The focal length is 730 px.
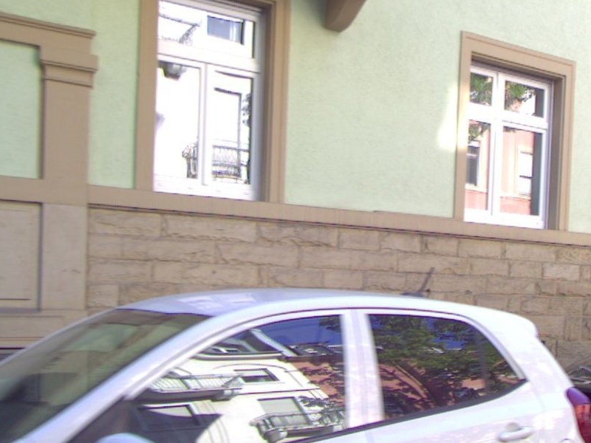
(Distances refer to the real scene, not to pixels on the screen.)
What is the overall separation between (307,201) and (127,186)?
1783 mm

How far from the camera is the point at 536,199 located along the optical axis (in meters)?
9.20

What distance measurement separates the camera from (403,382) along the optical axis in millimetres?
2628

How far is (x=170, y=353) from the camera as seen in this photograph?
7.49 feet

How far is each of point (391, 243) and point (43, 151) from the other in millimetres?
3568

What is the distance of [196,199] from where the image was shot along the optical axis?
264 inches

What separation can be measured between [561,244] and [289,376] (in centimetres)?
709

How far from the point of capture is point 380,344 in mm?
2658

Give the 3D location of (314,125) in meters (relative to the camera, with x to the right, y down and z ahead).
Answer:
(0.20, -0.92, 7.45)

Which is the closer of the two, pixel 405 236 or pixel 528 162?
pixel 405 236

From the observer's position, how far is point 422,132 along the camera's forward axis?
8083mm

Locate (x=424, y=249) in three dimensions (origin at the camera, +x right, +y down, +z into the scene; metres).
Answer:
(1.42, 0.30, 7.94)

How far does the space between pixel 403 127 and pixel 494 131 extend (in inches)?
59.9

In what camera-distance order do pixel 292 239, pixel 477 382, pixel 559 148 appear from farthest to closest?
pixel 559 148 > pixel 292 239 > pixel 477 382

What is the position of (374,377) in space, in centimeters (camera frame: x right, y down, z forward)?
(30, 56, 267)

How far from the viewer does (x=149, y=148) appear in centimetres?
689

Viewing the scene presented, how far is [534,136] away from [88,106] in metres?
5.54

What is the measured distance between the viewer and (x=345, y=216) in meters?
7.46

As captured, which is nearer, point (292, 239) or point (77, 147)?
point (77, 147)

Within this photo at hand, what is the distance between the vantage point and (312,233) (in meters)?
7.24

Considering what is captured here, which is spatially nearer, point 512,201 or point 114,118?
point 114,118

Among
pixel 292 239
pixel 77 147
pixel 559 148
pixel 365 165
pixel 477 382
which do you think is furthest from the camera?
pixel 559 148

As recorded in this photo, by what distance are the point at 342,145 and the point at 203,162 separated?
1468 mm
